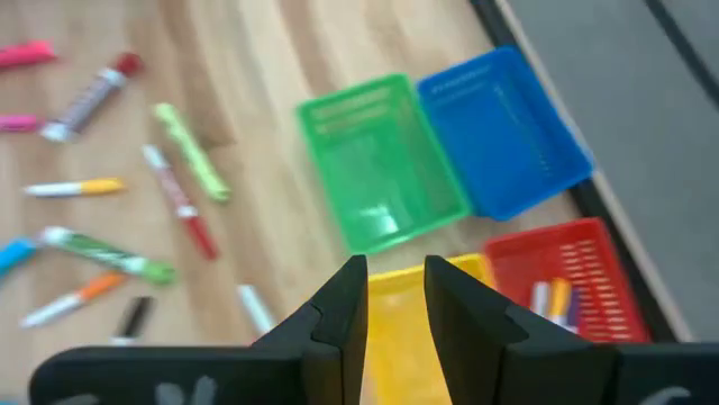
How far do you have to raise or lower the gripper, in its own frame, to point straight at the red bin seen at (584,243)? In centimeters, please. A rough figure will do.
down by 10
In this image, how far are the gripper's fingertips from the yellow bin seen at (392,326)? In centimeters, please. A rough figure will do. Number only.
25
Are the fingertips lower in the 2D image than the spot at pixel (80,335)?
no
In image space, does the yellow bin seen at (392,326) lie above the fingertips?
no
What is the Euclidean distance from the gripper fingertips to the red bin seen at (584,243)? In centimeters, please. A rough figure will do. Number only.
30
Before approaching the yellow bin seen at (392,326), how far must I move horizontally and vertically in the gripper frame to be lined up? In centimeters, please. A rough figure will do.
right by 2 / down by 17
